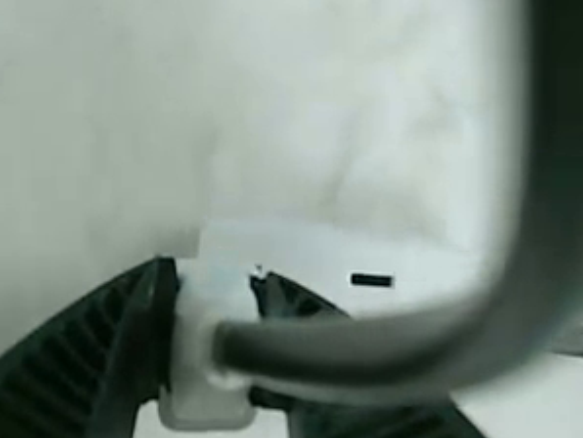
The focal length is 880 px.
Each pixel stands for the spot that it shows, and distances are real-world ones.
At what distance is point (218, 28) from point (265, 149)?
0.03m

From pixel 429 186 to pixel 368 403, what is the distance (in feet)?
0.31

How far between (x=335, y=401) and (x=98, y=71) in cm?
11.2

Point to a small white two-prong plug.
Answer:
(198, 362)

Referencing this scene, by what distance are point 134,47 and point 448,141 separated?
0.236 feet

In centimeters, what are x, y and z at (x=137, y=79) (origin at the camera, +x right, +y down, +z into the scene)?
(-3.4, -3.1, 19.1)

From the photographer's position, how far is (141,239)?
0.610ft

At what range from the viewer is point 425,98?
7.57 inches

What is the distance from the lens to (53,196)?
0.614ft

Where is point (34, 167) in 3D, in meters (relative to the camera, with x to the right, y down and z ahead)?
(-0.055, -0.011, 0.188)

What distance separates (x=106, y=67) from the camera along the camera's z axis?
19.1 cm

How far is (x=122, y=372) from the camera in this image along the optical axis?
0.11 meters

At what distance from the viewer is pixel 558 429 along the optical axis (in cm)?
19.0

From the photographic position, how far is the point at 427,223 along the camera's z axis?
18.9cm

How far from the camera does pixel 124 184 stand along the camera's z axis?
188 millimetres

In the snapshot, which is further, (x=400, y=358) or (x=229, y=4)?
(x=229, y=4)

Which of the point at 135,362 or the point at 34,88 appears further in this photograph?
the point at 34,88

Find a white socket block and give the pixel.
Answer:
(372,272)

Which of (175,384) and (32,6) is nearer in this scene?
(175,384)
